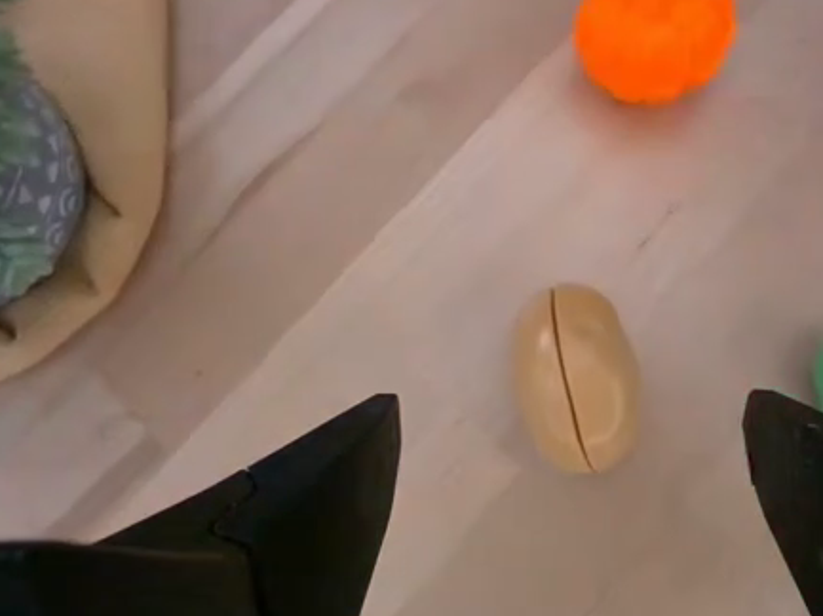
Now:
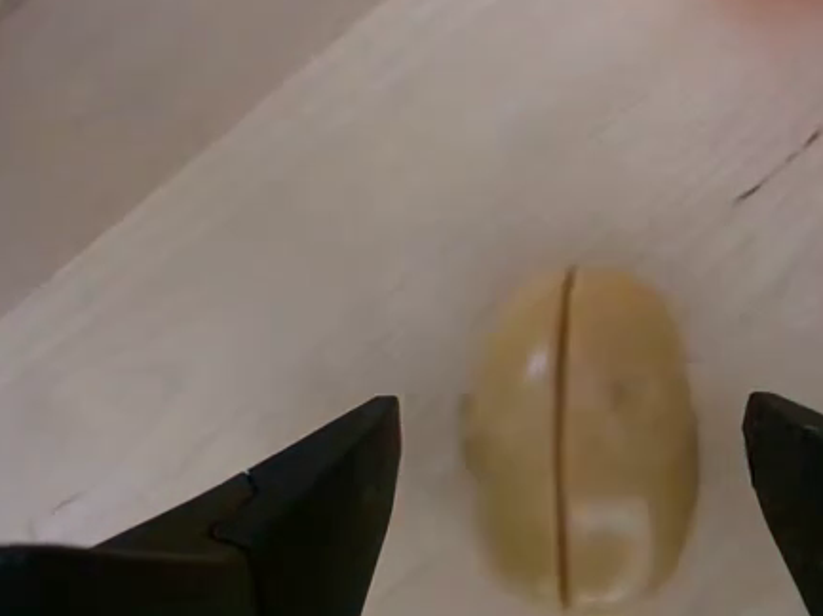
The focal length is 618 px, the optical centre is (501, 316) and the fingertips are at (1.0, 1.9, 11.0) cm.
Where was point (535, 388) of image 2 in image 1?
[546, 350]
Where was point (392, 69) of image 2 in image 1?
[442, 210]
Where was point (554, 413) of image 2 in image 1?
[556, 357]
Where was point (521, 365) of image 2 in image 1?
[536, 342]
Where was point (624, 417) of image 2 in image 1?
[589, 341]
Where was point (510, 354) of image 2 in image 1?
[529, 337]
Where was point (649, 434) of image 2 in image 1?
[606, 349]
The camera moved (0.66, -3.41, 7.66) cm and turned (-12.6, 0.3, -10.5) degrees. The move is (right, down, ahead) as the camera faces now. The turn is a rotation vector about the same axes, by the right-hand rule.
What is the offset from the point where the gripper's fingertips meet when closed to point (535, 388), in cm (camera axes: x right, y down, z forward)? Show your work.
Match in image 1: (546, 350)
Lens distortion: small
Corrected for the turn = (546, 350) rotated by (12.6, -0.3, 10.5) degrees = (549, 221)
Shift in y = 221 - 388 = -167 px
Pixels from centre = 221 - 316 = -95 px
Depth = (focal length * move down - pixels from centre * move ahead) / shift = (618 * (-3.41) - (-95) * 7.66) / (-167) = (-2107.38 - (-727.7)) / (-167) = -1379.68 / (-167) = 8.3 cm
Right of the camera = (x - centre x) * depth / focal length = (535 - 501) * 8.3 / 618 = 0.5 cm
Down from the camera = (y - centre y) * depth / focal length = (388 - 316) * 8.3 / 618 = 1.0 cm
Offset = (right, down, depth) - fingertips = (0.5, 1.0, 8.3) - (1.0, 1.9, 11.0) = (-0.5, -0.9, -2.7) cm
Would closing now pinch that exact spot? maybe
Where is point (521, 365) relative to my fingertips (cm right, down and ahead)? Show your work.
Match in image 1: (536, 342)
Lens distortion: small
Corrected for the turn = (536, 342) rotated by (12.6, -0.3, 10.5) degrees = (540, 211)
Shift in y = 211 - 365 = -154 px
Pixels from centre = 211 - 316 = -105 px
Depth = (focal length * move down - pixels from centre * move ahead) / shift = (618 * (-3.41) - (-105) * 7.66) / (-154) = (-2107.38 - (-804.3)) / (-154) = -1303.08 / (-154) = 8.5 cm
Right of the camera = (x - centre x) * depth / focal length = (521 - 501) * 8.5 / 618 = 0.3 cm
Down from the camera = (y - centre y) * depth / focal length = (365 - 316) * 8.5 / 618 = 0.7 cm
Offset = (right, down, depth) - fingertips = (0.3, 0.7, 8.5) - (1.0, 1.9, 11.0) = (-0.7, -1.2, -2.5) cm
Would closing now pinch that exact spot? no
